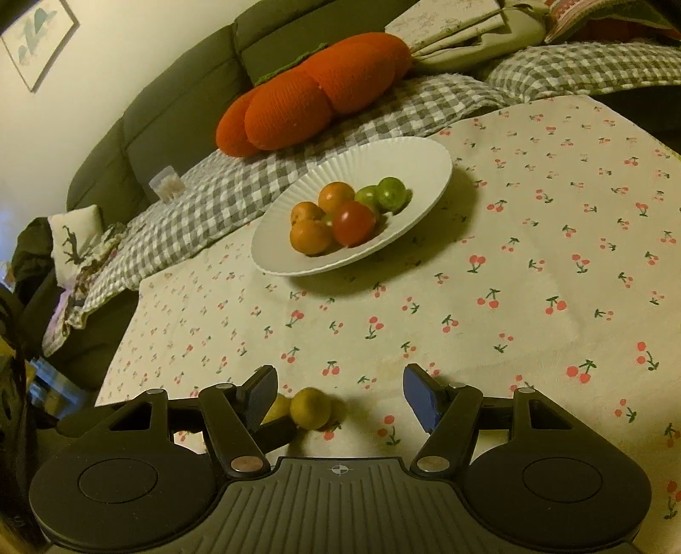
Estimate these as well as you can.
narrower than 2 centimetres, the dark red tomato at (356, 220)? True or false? False
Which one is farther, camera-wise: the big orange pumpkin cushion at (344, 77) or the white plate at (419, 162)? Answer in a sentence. Looking at the big orange pumpkin cushion at (344, 77) and the white plate at (419, 162), the one further back is the big orange pumpkin cushion.
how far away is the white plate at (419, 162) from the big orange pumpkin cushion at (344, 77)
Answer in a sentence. Taking depth into account, the big orange pumpkin cushion at (344, 77) and the white plate at (419, 162) are 18 centimetres apart.
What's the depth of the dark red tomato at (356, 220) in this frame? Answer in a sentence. The depth of the dark red tomato at (356, 220) is 25 centimetres.
